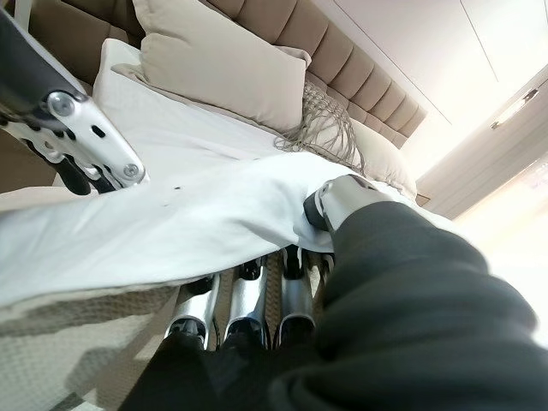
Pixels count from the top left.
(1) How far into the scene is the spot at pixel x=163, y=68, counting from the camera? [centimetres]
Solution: 69.8
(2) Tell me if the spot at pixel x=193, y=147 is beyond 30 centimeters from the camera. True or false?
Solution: true
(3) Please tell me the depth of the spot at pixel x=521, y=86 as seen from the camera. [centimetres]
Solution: 205.5
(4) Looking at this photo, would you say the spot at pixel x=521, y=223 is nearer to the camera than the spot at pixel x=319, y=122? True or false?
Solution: false
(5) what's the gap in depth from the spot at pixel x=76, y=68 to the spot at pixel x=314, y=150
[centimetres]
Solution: 25.8
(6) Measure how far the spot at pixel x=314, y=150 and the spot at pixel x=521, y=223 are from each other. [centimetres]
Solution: 223.8
